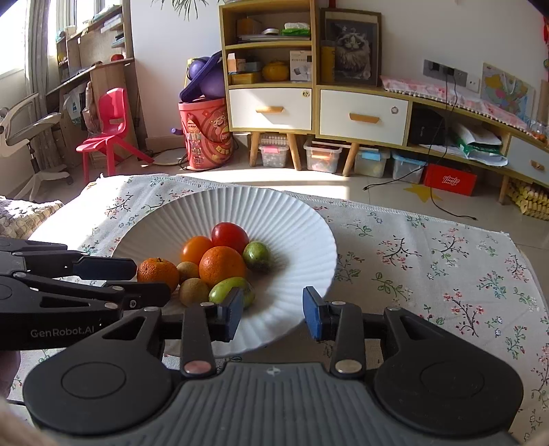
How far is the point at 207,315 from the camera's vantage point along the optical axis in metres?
0.10

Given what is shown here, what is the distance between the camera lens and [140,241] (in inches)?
9.35

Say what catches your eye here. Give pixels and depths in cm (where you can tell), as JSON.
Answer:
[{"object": "orange tomato", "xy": [196, 249], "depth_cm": 22.9}, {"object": "worktop", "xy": [429, 261], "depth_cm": 25.0}, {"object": "pale green fruit", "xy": [221, 291]}, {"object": "red tomato", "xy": [229, 233], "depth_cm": 23.2}, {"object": "dark green fruit", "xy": [256, 256], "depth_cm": 21.5}]

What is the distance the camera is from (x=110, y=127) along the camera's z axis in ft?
3.86

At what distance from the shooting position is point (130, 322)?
7.5 centimetres

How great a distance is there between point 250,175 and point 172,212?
2.936 feet

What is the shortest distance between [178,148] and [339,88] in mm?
1053

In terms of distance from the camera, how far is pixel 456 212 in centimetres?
86.3

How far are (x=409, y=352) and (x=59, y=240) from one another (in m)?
0.42

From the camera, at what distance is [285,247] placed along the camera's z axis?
24.2 cm

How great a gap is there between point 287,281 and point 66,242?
1.048 feet

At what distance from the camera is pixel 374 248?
0.27 m

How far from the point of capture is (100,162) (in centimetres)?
130.4

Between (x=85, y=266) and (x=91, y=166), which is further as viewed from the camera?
(x=91, y=166)

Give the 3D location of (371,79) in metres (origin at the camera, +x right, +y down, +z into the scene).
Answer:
(0.457, -0.714, 0.961)

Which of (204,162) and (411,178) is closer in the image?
(411,178)

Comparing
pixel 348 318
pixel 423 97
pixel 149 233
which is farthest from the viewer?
pixel 423 97

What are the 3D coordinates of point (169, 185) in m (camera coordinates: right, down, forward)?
(-0.162, -0.075, 0.373)
